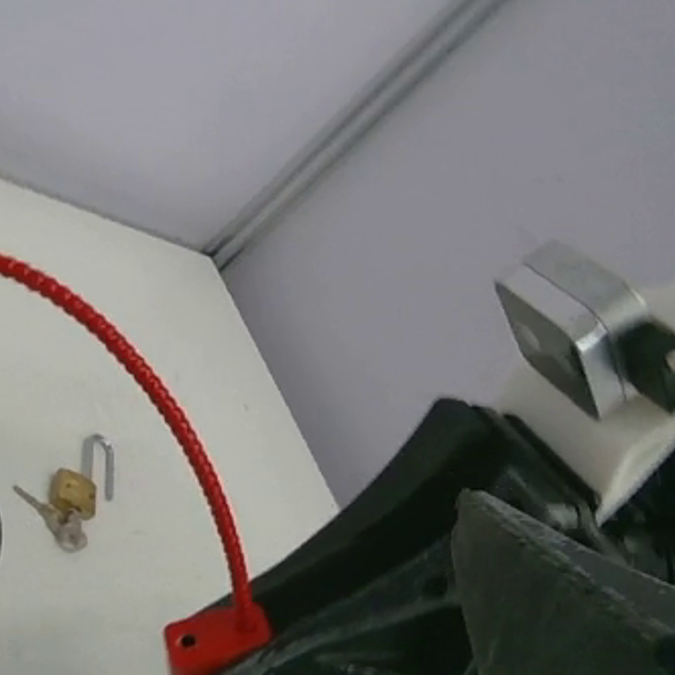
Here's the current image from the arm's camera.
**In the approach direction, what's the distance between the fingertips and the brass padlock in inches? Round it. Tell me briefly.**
About 8 inches.

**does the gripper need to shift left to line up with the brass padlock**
yep

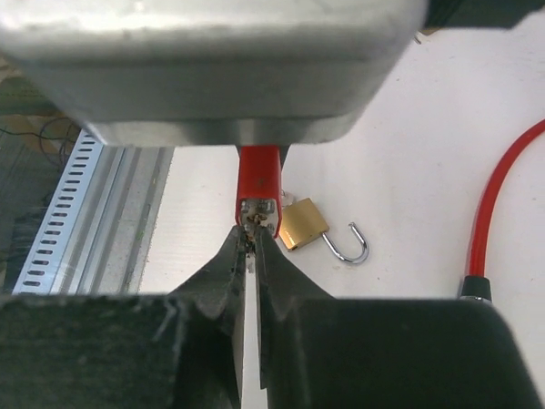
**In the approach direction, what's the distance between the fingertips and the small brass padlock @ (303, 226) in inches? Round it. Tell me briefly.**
About 5 inches.

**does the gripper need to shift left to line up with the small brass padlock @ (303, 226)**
nope

